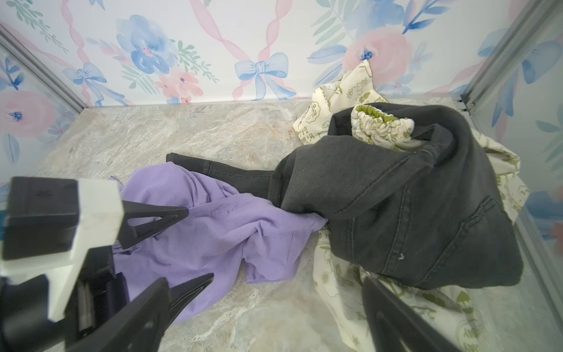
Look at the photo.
The lateral offset of the cloth located at column 206, row 250 from the gripper fingertips is 9.1 cm to the left.
Along the tool axis, the cloth located at column 206, row 250 sits beyond the tool tip by 16.3 cm.
